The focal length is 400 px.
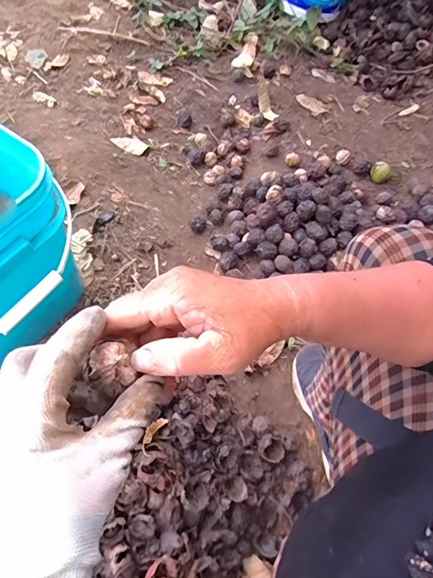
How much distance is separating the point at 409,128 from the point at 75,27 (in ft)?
3.854

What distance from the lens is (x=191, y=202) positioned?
3.278 feet

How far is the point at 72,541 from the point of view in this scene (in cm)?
20.5

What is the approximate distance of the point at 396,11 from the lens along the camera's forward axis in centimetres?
155.0

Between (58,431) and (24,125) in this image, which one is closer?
(58,431)

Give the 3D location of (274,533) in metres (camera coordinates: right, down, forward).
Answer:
(0.091, 0.382, 0.625)

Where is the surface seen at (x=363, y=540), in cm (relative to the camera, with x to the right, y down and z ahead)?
(9.2, 15.8, 25.1)

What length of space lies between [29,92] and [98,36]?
34.7 cm

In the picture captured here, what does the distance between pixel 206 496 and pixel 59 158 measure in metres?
0.893

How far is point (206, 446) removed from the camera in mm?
646

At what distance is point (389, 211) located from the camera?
0.935m

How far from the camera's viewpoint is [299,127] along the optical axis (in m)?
1.171

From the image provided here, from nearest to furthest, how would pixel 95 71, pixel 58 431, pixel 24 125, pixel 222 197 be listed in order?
pixel 58 431 < pixel 222 197 < pixel 24 125 < pixel 95 71

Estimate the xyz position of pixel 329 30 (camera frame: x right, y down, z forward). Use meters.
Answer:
(0.426, -0.972, 1.502)

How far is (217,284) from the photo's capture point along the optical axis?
0.256 metres

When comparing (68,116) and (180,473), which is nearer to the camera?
(180,473)

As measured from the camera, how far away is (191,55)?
1.348 m

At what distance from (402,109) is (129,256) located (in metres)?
1.035

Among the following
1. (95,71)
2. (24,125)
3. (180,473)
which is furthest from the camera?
(95,71)

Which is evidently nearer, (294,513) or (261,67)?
(294,513)

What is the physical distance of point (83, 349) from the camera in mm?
228

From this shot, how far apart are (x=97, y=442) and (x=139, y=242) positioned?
724 millimetres

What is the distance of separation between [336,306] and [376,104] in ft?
4.132
